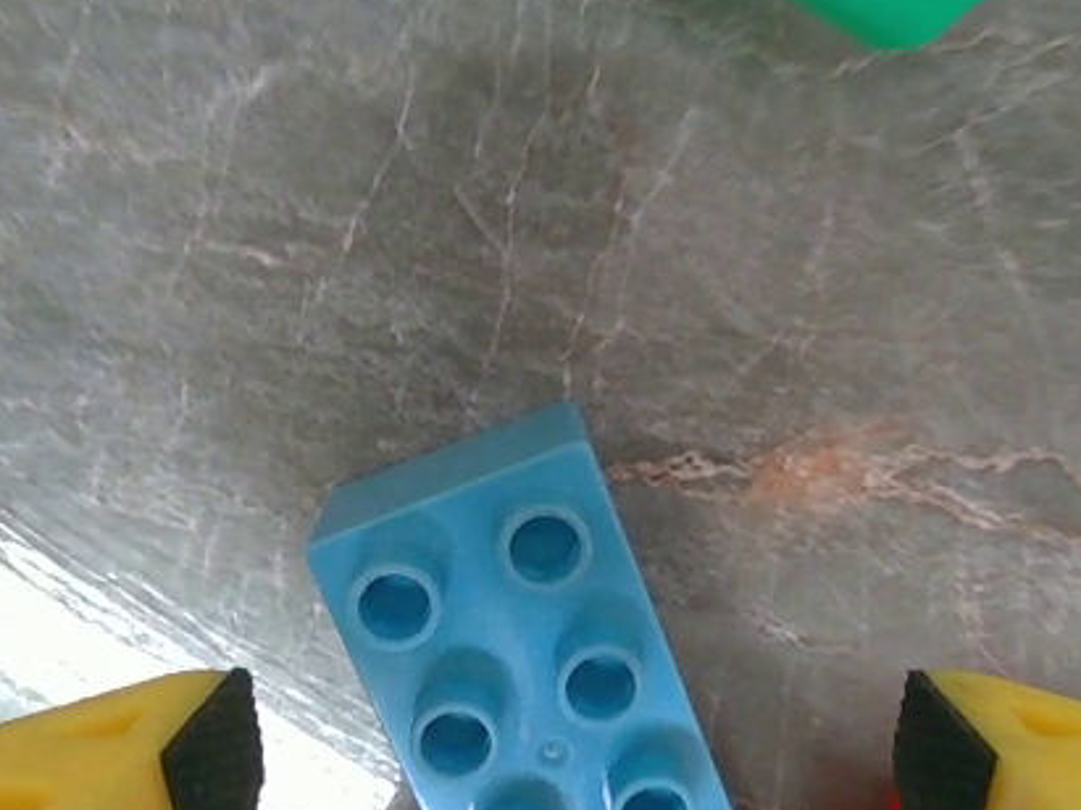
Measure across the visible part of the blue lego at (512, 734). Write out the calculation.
Physical size ≈ 3.0 cm
Endpoints: (408, 775), (676, 672)
Apparent size = √((676 - 408)² + (775 - 672)²) = 287 px
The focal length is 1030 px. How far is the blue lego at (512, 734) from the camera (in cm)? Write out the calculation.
Depth = focal length · physical size / apparent size = 1030 · 3.0 / 287 = 10.8 cm
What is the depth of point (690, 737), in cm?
11.2
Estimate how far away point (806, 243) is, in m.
0.123
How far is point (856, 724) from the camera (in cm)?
13.4
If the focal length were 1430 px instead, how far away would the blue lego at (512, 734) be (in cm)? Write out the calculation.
Depth = focal length · physical size / apparent size = 1430 · 3.0 / 287 = 14.9 cm
